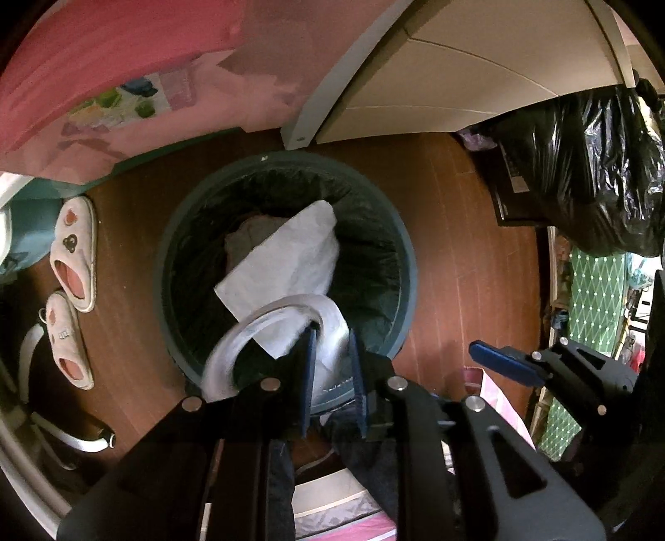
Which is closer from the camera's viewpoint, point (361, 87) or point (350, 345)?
point (350, 345)

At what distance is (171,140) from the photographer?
0.509ft

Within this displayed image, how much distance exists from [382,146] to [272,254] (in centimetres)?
45.1

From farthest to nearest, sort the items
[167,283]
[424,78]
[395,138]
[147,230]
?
[395,138]
[147,230]
[424,78]
[167,283]

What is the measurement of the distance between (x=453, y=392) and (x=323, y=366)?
2.733 feet

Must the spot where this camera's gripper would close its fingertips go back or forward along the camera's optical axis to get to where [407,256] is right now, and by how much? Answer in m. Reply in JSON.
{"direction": "forward", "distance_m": 0.132}

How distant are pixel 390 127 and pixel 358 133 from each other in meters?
0.072

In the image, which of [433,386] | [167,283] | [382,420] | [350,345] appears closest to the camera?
[382,420]

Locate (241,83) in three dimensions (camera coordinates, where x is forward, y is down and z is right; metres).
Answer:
(0.111, -0.108, -0.051)

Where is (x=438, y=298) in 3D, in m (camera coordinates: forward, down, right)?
(0.653, 0.076, 0.298)

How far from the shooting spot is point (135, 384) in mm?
437

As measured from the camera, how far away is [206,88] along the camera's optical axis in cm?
10.4

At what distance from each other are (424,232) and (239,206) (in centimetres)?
48.1

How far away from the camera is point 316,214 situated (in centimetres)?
28.2

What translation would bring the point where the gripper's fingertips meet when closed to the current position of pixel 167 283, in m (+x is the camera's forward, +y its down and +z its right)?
(0.070, -0.023, -0.149)

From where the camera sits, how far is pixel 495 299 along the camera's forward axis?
28.94 inches

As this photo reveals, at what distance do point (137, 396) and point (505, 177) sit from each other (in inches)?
46.11

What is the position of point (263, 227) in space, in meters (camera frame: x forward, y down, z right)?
(0.424, -0.074, -0.114)

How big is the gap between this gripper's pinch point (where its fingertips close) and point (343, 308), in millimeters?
252

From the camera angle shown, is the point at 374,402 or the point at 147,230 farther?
the point at 147,230

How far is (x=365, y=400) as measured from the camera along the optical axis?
0.072 m

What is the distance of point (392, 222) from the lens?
0.254 meters

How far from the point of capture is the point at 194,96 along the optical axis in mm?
106

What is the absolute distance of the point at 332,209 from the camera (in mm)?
298

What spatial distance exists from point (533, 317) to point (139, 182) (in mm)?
1442

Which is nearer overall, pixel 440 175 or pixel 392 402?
pixel 392 402

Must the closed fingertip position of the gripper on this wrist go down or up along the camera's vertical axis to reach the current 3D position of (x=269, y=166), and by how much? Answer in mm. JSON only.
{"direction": "up", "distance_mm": 131}
